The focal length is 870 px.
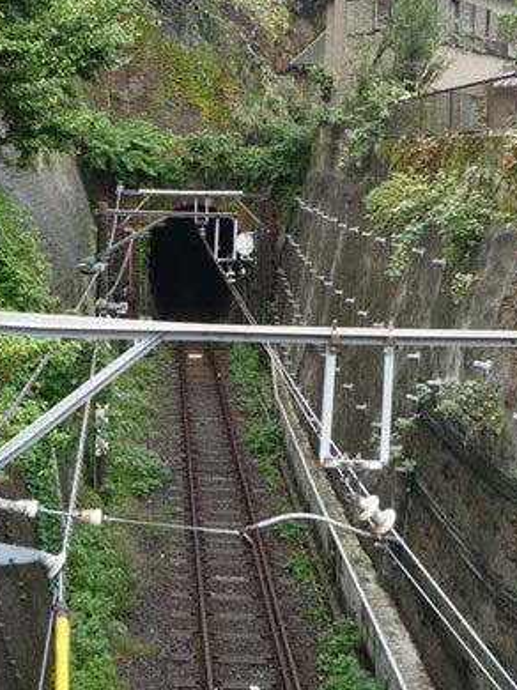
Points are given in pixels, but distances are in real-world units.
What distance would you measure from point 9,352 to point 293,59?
26.4m

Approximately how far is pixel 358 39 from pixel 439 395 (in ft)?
70.3

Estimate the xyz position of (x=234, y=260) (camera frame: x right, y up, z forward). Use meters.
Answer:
(-0.74, 2.58, 26.40)

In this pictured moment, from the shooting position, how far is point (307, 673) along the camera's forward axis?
1178 centimetres

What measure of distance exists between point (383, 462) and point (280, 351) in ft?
55.7

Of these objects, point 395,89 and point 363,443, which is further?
point 395,89

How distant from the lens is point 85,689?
419 inches

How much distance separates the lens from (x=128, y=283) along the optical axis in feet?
85.4

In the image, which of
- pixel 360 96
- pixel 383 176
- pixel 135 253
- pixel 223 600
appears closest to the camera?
pixel 223 600

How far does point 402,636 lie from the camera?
1108cm

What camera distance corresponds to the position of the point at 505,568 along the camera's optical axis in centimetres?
859

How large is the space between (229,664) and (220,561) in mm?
2649

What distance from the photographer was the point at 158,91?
2806 cm

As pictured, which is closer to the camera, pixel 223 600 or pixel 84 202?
pixel 223 600

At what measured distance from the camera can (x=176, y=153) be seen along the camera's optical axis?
84.8 ft

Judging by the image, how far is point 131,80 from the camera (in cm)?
2795

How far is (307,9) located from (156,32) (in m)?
9.71

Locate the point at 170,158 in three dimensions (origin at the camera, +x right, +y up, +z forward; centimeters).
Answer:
(-263, 563, 2562)

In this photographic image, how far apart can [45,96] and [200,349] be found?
47.7ft

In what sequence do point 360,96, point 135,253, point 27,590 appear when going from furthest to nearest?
point 135,253 > point 360,96 > point 27,590

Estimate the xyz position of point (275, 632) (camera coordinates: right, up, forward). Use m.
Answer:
(0.19, -3.86, 12.42)

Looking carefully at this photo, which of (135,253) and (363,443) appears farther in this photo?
(135,253)

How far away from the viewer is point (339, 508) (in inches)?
585
